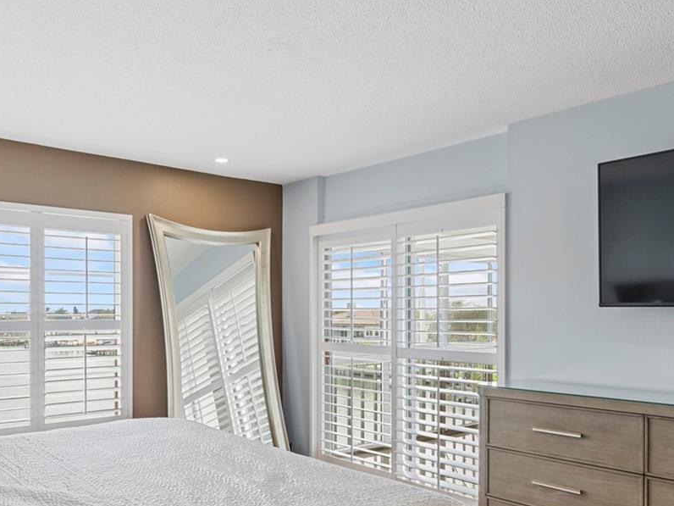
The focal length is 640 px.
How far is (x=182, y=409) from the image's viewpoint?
14.5 ft

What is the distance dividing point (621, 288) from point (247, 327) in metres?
2.71

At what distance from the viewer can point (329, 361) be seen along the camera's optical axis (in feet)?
16.1

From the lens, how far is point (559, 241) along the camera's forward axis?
358 cm

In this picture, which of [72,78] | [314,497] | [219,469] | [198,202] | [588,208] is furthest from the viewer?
[198,202]

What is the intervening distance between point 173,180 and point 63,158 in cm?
80

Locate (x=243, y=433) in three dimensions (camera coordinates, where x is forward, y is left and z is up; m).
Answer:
(4.82, 0.73, -1.40)

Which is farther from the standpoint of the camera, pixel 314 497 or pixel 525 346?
pixel 525 346

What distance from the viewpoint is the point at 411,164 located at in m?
4.53

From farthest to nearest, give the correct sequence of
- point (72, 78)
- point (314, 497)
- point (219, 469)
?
point (72, 78) > point (219, 469) > point (314, 497)

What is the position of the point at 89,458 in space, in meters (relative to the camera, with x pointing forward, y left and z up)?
(2.19, 0.89, -0.74)

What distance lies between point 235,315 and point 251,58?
8.35 ft

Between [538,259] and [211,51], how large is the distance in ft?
6.85

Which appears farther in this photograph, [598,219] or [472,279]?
[472,279]

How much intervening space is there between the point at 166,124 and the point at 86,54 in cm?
97

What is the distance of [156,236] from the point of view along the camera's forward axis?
441cm

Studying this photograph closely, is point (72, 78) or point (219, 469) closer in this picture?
point (219, 469)

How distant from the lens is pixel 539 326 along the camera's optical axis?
361cm

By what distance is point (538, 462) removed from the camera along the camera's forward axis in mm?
3072

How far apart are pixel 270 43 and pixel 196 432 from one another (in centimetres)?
162

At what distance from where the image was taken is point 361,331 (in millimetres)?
4661

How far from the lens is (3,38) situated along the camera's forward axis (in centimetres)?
247

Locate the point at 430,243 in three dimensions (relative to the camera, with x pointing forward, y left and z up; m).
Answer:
(4.26, -0.59, 0.05)
